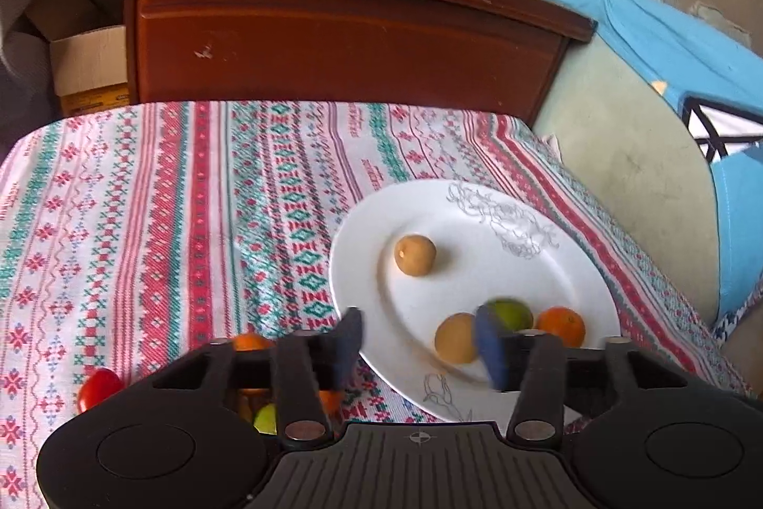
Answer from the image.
To shift the view from the cherry tomato at (103,382) toward the tan round fruit at (415,251), should the camera pan right or left? Answer: right
Someone told to hand over the right one of the tan round fruit at (415,251) and the cherry tomato at (103,382), as seen in this photo, gives the tan round fruit at (415,251). Was that wrong? Answer: no
Would the cherry tomato at (103,382) lead if the cherry tomato at (103,382) and the tan round fruit at (415,251) got reeled in toward the camera together? Answer: yes
